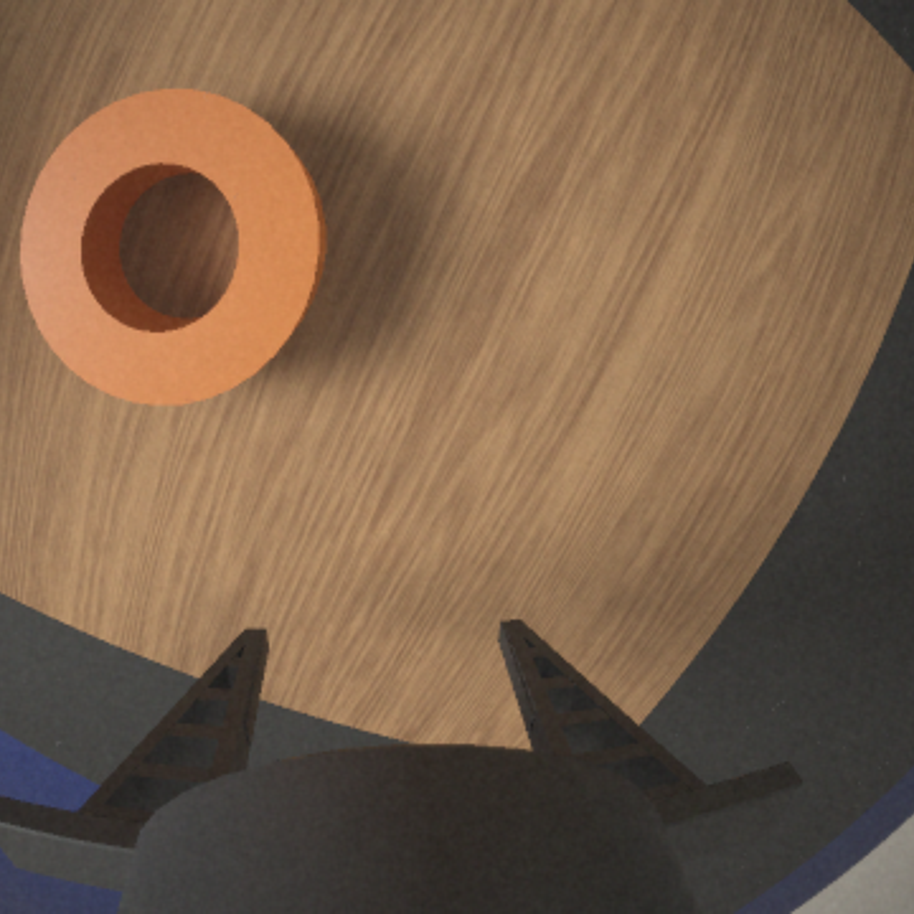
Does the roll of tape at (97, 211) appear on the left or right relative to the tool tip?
left
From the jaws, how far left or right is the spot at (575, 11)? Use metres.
right: 0.043 metres
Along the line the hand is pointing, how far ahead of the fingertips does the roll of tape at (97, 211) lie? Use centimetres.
approx. 0.5 centimetres
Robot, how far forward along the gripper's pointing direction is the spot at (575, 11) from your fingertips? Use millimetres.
approx. 20 millimetres
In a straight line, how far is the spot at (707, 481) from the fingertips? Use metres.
approx. 0.093 metres
